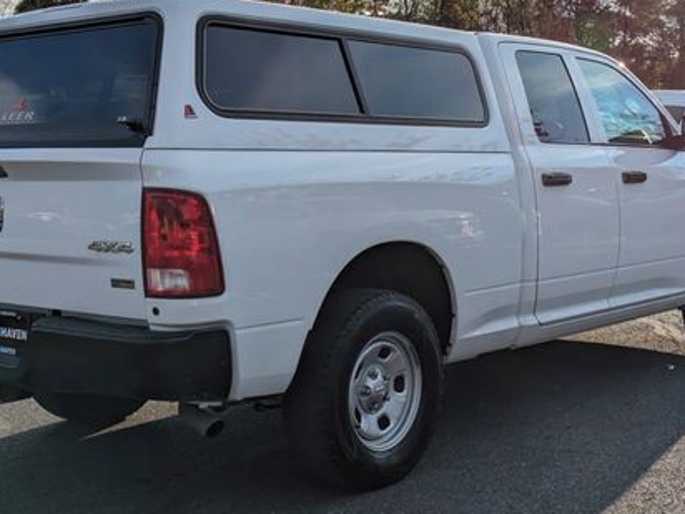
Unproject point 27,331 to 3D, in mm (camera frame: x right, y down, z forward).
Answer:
(-1261, 299, 3991)

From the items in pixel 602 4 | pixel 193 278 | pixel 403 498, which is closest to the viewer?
pixel 193 278

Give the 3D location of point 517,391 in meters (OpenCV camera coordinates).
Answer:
(1.05, 0.80, 6.02)

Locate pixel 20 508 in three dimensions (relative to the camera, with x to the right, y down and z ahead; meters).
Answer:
(-1.34, 1.04, 4.17)

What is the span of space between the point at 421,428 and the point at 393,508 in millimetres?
460

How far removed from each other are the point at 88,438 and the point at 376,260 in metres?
1.86

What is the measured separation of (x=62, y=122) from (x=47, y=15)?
23.6 inches

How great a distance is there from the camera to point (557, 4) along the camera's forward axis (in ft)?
141

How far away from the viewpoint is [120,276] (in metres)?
3.65

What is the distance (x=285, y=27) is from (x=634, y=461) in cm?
255

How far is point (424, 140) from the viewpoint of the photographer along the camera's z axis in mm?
4541

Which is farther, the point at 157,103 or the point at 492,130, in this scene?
the point at 492,130

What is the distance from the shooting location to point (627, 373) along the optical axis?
643 centimetres

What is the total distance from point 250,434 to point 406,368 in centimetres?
114

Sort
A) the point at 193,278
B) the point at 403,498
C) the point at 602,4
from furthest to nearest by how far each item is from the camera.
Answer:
the point at 602,4 → the point at 403,498 → the point at 193,278

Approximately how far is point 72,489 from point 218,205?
1.62 m

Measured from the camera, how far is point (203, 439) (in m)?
5.07

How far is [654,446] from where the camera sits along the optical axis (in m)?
4.93

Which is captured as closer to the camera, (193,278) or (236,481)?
(193,278)

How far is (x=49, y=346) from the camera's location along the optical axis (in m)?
3.76

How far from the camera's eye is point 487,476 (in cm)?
453

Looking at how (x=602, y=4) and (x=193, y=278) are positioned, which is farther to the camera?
(x=602, y=4)

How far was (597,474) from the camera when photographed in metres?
4.52
